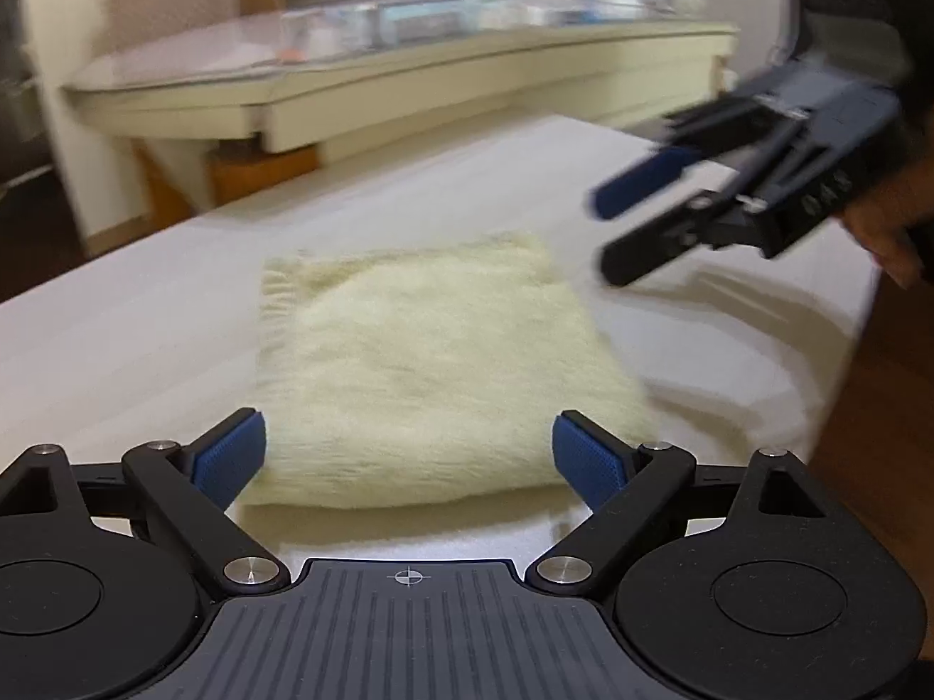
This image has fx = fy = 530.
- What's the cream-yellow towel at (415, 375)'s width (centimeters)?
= 13.6
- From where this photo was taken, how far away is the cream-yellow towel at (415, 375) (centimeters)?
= 19.2
